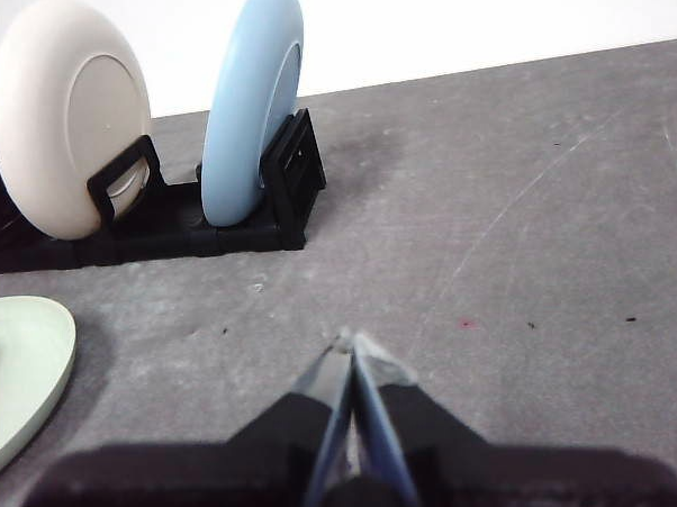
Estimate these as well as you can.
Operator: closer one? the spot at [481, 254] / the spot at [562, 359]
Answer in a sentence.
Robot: The spot at [562, 359] is in front.
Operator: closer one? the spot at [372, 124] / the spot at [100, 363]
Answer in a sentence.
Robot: The spot at [100, 363] is in front.
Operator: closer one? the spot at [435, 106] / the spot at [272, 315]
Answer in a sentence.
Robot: The spot at [272, 315] is in front.
